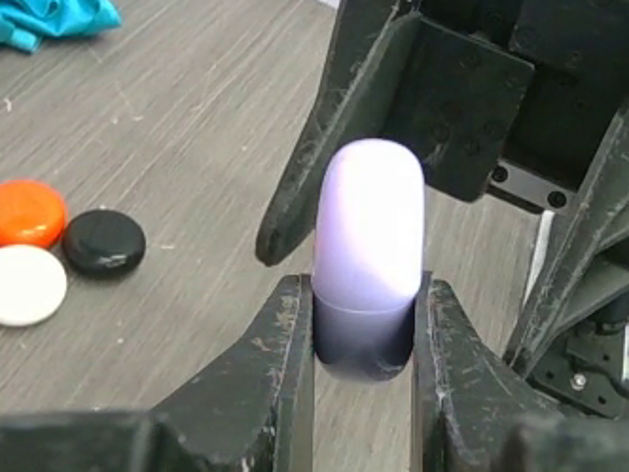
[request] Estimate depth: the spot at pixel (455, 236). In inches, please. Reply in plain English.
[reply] From the viewpoint of this photo, the spot at pixel (455, 236) is 22.8in away.
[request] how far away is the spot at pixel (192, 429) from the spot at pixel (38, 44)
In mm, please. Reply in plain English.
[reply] The straight-line distance between the spot at pixel (38, 44) and the spot at pixel (192, 429) is 568mm.
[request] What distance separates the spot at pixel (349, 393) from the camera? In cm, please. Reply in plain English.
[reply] From where the picture was taken, the spot at pixel (349, 393) is about 45.6cm away.
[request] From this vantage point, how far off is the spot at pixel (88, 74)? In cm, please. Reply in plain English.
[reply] The camera sees the spot at pixel (88, 74) at a depth of 57.8cm.
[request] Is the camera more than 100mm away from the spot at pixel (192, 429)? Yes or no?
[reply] no
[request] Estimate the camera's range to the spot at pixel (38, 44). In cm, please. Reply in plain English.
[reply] From the lens, the spot at pixel (38, 44) is about 58.2cm away.
